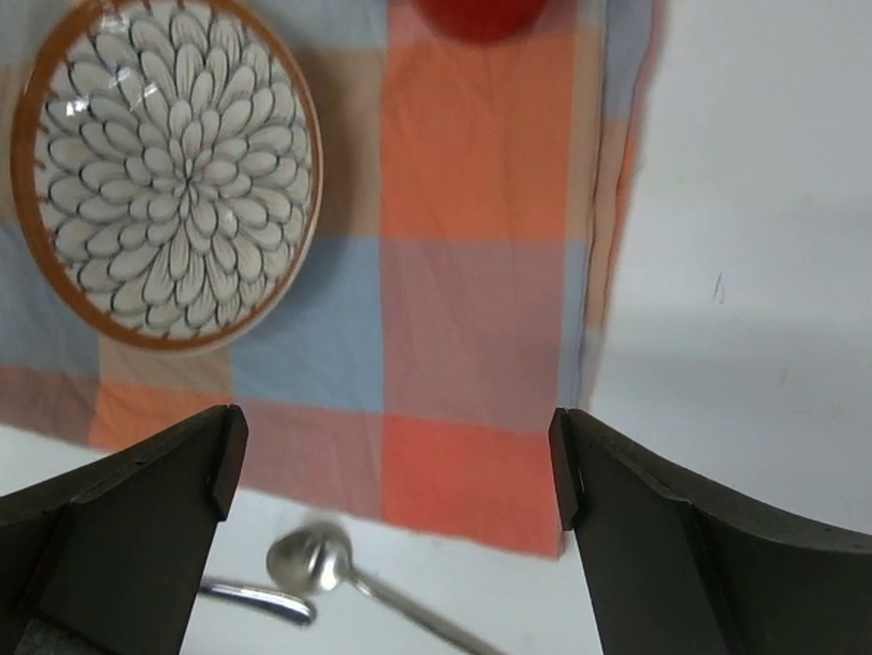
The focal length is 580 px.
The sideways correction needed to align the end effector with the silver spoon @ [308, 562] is 6.2cm to the left.
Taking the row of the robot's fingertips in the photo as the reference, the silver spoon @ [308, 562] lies below it.
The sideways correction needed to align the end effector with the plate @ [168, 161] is 14.8cm to the left.
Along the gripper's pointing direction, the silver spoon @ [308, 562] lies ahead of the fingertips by 4.4cm.
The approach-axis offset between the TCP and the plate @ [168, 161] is 22.8cm.
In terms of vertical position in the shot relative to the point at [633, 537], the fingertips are further up.
